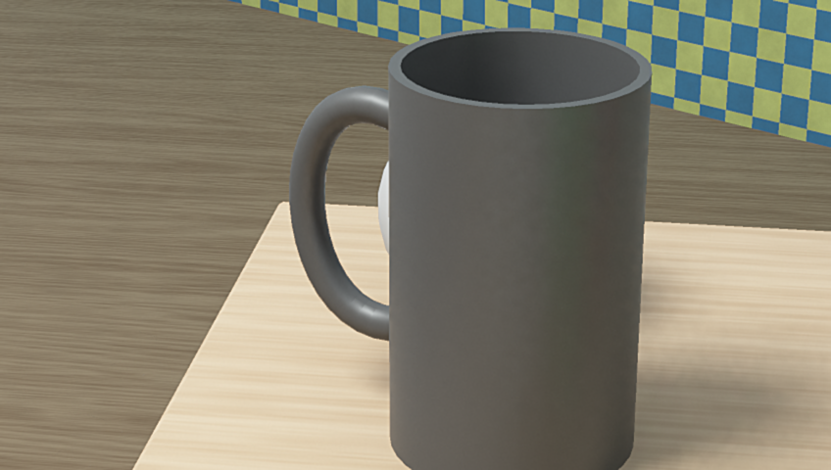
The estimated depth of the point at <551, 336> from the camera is 0.50 meters.
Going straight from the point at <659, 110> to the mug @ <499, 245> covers 3.04 meters.
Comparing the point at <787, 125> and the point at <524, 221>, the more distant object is the point at <787, 125>.
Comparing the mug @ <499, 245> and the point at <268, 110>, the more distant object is the point at <268, 110>.
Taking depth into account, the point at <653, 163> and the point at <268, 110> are 0.69 meters apart.
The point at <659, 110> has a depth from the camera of 3.50 meters.
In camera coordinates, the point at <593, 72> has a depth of 0.53 meters.
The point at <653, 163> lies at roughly 3.26 meters from the camera.
